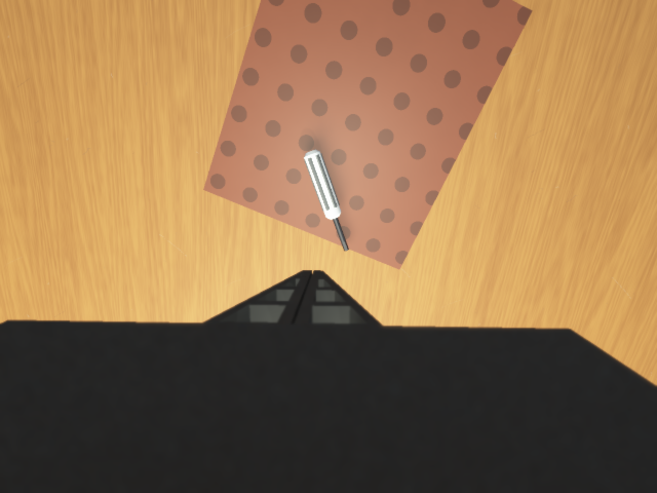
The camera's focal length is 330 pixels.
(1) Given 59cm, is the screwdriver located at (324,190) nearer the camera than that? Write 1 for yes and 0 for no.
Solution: 1
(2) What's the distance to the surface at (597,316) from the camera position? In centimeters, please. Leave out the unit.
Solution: 36.3
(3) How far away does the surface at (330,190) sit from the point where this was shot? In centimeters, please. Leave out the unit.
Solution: 31.4
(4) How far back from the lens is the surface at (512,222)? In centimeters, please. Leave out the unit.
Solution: 33.5
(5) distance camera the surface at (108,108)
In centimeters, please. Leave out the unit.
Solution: 31.2
